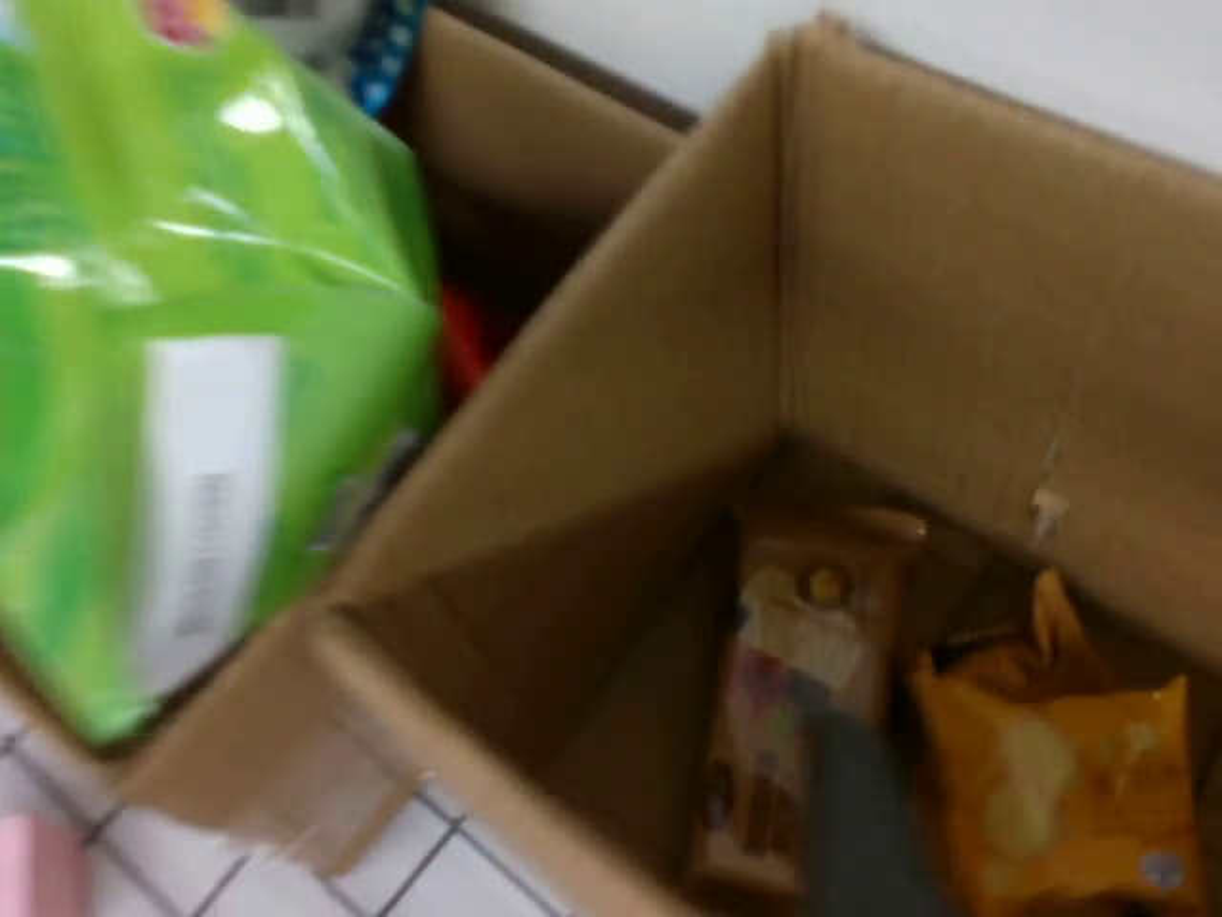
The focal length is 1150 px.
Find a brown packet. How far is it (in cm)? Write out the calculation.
Pixel: (821, 581)
Edges: (720, 687), (884, 711)
Apparent size = sqrt((884 - 720)^2 + (711 - 687)^2) = 166 px
Actual size ≈ 5.2 cm
Depth = focal length * actual size / apparent size = 1150 * 5.2 / 166 = 36.0 cm
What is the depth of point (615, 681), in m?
0.40
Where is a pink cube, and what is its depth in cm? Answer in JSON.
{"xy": [41, 851], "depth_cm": 37.5}
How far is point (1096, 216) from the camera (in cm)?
23.8
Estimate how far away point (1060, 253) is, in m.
0.25
